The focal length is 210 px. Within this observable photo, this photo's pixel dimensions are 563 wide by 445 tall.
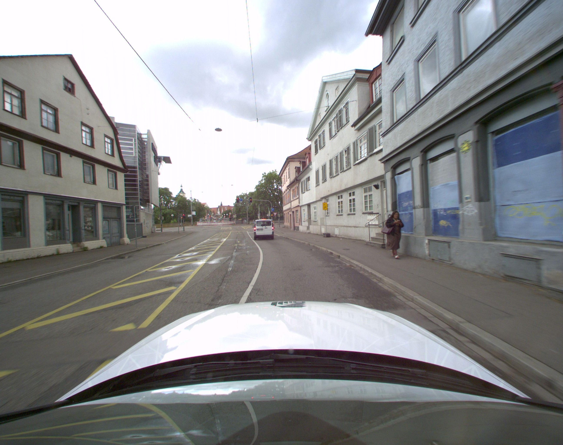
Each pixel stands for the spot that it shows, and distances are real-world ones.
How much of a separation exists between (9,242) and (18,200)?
86.0 inches

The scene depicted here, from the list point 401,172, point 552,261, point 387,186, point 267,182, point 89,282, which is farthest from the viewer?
point 267,182

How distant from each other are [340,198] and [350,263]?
32.8ft

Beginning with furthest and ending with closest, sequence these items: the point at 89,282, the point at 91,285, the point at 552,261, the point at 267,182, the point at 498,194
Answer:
1. the point at 267,182
2. the point at 89,282
3. the point at 91,285
4. the point at 498,194
5. the point at 552,261

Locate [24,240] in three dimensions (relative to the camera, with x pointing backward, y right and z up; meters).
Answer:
(-11.19, -13.84, -1.01)

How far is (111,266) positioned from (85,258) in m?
4.28

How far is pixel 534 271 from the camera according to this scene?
11.9ft

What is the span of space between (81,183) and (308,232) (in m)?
19.8

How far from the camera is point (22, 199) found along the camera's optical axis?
440 inches

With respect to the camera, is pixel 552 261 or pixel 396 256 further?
pixel 396 256

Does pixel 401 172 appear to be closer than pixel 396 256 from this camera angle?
No

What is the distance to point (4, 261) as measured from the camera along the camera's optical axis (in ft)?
33.2

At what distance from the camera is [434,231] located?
643 centimetres

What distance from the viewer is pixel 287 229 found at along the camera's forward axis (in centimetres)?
3597

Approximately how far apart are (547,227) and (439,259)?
2421mm

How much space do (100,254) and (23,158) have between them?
245 inches

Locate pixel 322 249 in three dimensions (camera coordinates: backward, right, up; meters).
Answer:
(-11.27, 1.97, -1.51)

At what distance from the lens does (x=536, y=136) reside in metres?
3.79

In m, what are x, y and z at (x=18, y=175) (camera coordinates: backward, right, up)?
(-11.02, -13.94, 2.37)

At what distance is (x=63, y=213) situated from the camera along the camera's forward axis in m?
13.5

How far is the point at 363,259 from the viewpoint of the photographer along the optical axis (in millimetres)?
7445

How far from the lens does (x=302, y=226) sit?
27.9m

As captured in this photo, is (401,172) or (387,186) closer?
(401,172)
